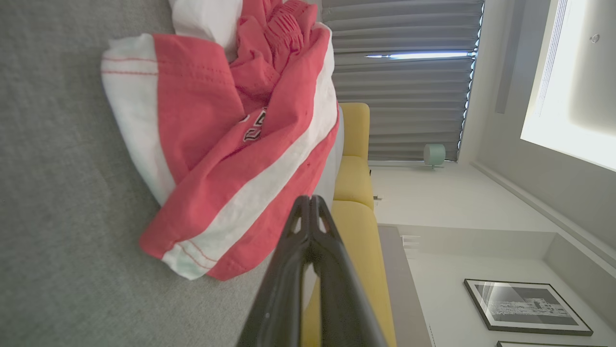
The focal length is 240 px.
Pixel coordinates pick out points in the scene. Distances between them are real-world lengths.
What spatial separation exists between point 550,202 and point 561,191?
0.15 meters

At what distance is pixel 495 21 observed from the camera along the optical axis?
2.77 metres

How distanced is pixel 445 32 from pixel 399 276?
3.18 m

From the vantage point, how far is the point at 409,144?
356.0cm

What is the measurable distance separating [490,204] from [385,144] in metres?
1.69

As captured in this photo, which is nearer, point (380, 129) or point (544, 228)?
point (544, 228)

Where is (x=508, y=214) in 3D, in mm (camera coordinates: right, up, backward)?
(1816, -276, -2071)

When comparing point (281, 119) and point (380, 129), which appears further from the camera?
point (380, 129)

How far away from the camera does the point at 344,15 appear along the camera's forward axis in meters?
3.06

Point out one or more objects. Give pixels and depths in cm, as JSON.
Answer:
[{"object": "garment", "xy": [226, 144], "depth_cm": 12.3}]

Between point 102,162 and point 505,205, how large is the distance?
294.8 cm

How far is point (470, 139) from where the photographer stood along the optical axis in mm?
3349

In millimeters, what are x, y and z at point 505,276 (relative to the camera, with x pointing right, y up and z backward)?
(1532, -716, -1766)

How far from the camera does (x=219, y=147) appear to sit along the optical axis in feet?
0.40

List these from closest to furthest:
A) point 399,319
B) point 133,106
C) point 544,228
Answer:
point 133,106
point 399,319
point 544,228

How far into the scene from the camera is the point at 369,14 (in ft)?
9.90

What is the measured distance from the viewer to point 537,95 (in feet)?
7.62

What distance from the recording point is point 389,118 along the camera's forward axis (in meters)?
3.46
